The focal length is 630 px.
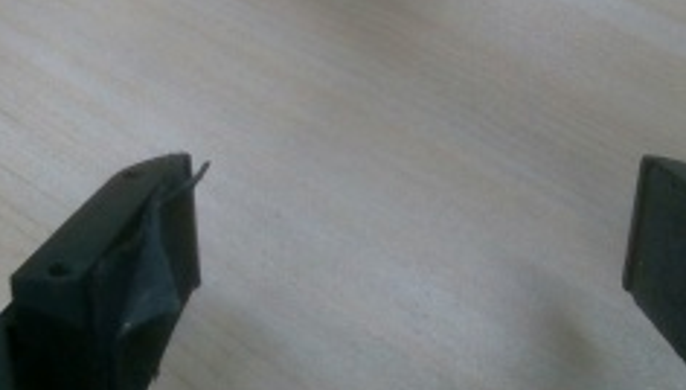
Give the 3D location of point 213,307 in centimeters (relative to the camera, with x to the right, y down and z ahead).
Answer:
(-2.4, 2.0, 11.9)

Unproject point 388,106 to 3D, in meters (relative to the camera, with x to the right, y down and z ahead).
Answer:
(0.010, -0.020, 0.139)

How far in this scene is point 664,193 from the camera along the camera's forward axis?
3.26 inches

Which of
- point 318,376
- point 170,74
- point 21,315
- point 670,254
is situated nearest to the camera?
point 21,315

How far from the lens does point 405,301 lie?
12.0 cm

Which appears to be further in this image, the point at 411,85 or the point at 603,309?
the point at 411,85

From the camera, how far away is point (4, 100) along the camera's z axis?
0.447 feet

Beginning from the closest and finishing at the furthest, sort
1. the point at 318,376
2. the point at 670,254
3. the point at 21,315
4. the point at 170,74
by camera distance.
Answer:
the point at 21,315 → the point at 670,254 → the point at 318,376 → the point at 170,74

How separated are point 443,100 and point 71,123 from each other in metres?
0.081

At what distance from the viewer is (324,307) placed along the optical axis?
11.9cm

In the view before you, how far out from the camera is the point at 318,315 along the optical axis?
0.389ft

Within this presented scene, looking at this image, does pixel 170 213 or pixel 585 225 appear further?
pixel 585 225

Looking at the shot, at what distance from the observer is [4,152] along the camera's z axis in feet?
0.429

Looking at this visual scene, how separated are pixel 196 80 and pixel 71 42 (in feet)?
0.102

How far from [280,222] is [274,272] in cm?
1.0

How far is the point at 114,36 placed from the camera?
0.145 metres

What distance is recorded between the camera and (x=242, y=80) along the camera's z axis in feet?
0.462

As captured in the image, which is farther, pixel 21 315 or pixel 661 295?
pixel 661 295

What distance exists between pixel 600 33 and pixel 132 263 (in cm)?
12.7

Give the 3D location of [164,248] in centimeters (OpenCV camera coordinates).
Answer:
(-2.2, 0.7, 7.9)

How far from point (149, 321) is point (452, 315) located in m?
0.063

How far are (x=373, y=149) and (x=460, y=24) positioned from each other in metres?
0.042

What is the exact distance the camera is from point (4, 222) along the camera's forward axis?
124 mm
